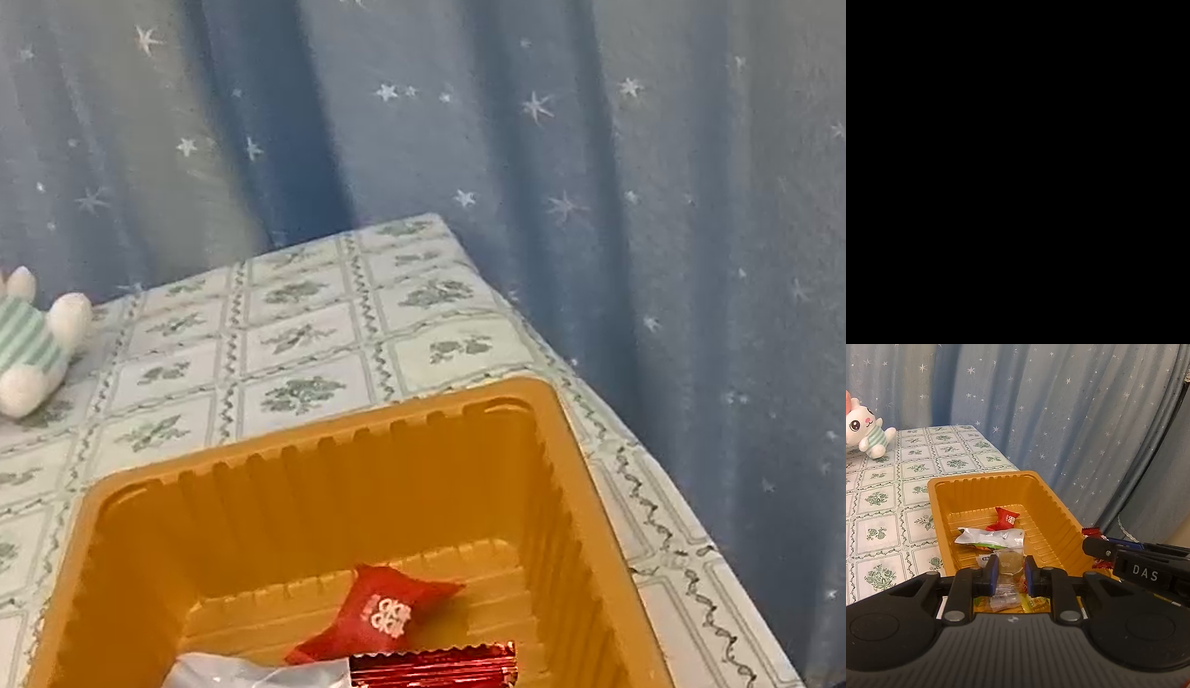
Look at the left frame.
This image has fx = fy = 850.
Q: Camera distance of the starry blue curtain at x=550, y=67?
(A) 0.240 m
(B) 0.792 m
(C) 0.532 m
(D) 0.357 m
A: B
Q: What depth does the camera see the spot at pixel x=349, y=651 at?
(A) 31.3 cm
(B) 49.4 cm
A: A
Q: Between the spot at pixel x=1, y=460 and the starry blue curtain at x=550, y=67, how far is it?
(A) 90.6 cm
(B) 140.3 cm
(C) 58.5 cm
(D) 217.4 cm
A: C
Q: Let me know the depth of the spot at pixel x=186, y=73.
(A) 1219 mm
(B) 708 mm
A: B
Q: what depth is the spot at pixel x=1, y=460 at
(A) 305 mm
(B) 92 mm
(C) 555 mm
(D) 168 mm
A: C
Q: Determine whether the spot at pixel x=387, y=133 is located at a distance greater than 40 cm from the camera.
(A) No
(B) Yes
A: B
